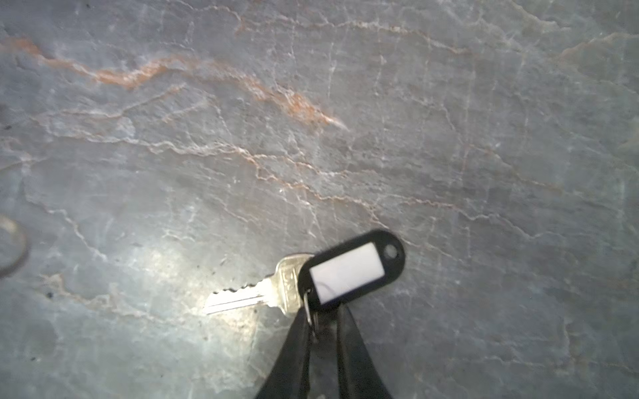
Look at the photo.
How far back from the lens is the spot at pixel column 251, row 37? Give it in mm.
~110 mm
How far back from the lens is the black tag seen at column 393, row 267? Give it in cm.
~9.9 cm
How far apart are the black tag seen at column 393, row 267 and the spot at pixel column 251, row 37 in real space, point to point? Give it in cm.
~12.2 cm
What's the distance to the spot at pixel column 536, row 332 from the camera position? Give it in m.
~0.097 m
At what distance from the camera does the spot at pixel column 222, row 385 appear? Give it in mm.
~95 mm
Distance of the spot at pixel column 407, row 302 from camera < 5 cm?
no
